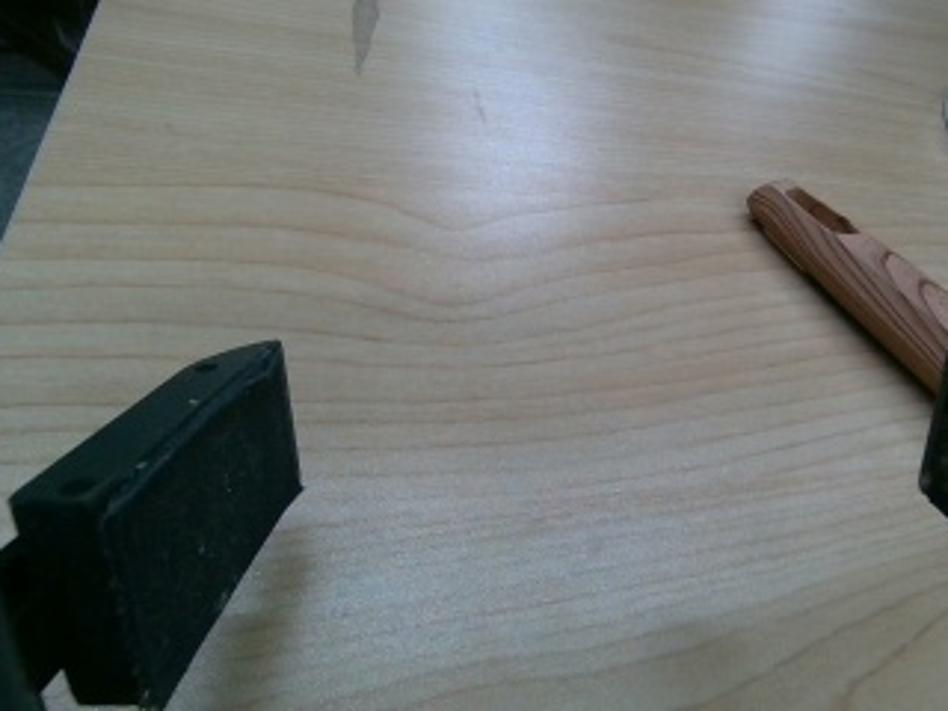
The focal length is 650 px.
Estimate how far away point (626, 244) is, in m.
0.169
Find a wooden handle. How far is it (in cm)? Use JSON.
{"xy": [913, 318], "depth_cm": 15.7}
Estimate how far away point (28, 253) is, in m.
0.128
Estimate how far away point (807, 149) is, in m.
0.220
